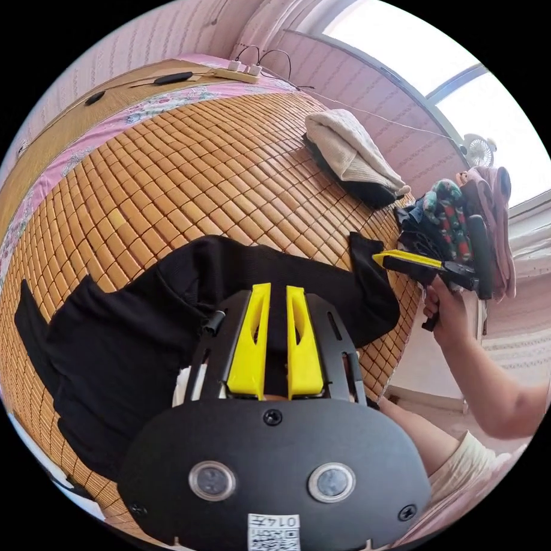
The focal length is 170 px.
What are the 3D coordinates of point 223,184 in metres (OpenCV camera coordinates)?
(-0.093, -0.163, 0.270)

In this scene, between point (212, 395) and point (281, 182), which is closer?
point (212, 395)

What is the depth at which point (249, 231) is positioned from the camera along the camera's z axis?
10.45 inches

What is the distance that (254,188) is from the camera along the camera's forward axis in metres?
0.291

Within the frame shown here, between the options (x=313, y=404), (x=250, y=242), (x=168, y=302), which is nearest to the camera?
(x=313, y=404)

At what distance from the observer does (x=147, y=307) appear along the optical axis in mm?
180

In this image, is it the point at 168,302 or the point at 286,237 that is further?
the point at 286,237

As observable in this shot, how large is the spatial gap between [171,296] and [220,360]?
160 millimetres

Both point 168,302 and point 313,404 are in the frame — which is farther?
point 168,302

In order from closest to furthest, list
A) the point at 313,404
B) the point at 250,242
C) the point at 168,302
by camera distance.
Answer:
the point at 313,404
the point at 168,302
the point at 250,242

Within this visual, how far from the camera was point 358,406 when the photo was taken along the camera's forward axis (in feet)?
0.145

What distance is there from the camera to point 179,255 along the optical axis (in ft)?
0.648

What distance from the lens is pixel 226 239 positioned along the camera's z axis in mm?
227

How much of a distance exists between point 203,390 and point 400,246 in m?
0.543

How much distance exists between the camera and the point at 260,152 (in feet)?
1.054

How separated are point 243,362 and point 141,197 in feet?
1.014

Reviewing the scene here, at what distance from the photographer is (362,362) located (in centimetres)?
28.5

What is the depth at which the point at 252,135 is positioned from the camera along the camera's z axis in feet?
1.084

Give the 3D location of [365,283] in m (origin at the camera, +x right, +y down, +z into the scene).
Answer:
(0.182, 0.013, 0.310)

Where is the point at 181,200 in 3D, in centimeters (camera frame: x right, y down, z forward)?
(-15.4, -12.4, 23.8)

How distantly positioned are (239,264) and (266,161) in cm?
25.1

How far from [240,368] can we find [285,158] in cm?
42.3

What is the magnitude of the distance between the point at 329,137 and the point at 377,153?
0.493 feet
